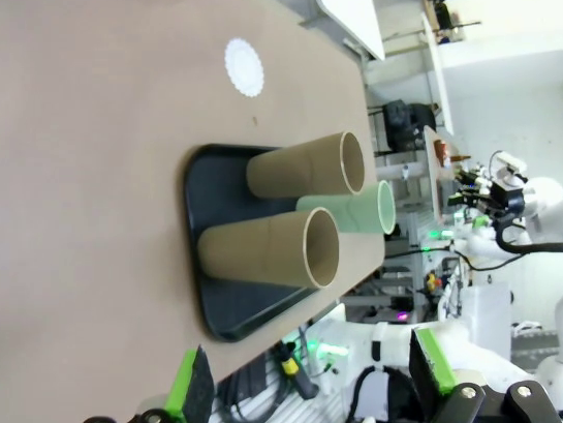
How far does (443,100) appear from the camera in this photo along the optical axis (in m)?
2.96

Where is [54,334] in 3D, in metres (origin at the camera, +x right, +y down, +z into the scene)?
(-0.208, 0.113, 0.288)

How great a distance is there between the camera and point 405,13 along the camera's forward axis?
3.29 m

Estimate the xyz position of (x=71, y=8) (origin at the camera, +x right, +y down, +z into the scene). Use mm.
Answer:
(-223, -211, 312)

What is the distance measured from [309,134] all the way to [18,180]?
22.00 inches

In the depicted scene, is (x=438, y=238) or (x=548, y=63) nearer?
(x=438, y=238)

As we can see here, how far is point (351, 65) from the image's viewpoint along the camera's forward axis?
0.99 meters

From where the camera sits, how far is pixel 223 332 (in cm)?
47.7

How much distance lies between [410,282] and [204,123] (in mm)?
2209

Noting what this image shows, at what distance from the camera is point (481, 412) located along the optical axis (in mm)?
83

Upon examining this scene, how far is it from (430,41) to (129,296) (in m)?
3.35

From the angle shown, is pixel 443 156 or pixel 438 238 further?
pixel 438 238

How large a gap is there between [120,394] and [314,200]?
43.5 centimetres

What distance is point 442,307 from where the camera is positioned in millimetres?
2171

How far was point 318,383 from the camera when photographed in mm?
905

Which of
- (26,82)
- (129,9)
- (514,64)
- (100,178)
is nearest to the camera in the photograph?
(26,82)

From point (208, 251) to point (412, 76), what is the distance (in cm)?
350.7

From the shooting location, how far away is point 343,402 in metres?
1.10

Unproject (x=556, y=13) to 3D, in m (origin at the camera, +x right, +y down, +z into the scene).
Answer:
(3.072, -2.208, 2.969)

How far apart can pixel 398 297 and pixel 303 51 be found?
202.4 centimetres

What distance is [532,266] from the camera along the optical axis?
12.383 feet

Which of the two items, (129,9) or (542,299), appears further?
(542,299)

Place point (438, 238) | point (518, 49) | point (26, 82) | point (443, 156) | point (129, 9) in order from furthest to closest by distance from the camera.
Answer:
1. point (518, 49)
2. point (438, 238)
3. point (443, 156)
4. point (129, 9)
5. point (26, 82)
